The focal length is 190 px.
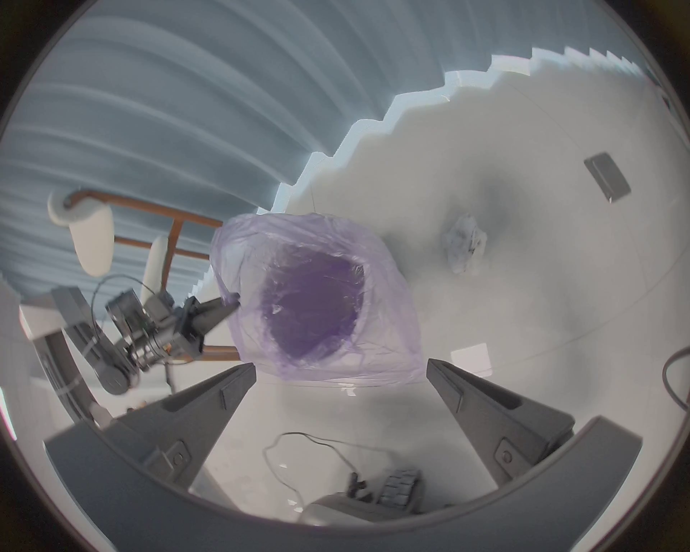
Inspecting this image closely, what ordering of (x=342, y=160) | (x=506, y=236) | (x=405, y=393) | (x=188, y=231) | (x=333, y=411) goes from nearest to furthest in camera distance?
(x=506, y=236)
(x=405, y=393)
(x=333, y=411)
(x=342, y=160)
(x=188, y=231)

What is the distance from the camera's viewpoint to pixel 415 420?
0.345m

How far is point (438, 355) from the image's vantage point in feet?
1.143

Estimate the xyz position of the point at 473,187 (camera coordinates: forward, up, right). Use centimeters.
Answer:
(34.3, 20.5, 29.2)

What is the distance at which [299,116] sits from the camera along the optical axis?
0.423m

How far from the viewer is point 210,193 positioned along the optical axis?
63.5cm

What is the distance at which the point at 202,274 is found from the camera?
1234mm

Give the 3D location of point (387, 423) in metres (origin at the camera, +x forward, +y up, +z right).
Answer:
(0.380, -0.356, 0.106)

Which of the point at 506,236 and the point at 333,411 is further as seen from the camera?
the point at 333,411

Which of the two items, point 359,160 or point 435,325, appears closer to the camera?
point 435,325

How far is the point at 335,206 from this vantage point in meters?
0.576

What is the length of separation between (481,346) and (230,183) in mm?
903

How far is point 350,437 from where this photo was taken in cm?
42.9

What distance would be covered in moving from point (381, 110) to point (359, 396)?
34.12 inches

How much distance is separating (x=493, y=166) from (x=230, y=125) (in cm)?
72.0

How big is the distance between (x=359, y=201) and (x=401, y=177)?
13.8cm

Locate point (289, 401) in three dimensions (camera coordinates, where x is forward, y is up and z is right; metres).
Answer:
(0.582, -0.443, -0.197)

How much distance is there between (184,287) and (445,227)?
1.833 meters

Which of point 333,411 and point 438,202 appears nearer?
point 438,202

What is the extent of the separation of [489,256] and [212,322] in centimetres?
51.0

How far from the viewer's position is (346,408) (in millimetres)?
451

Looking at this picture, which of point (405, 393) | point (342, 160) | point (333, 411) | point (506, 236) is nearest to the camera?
point (506, 236)

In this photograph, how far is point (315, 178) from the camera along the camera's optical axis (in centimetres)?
65.5
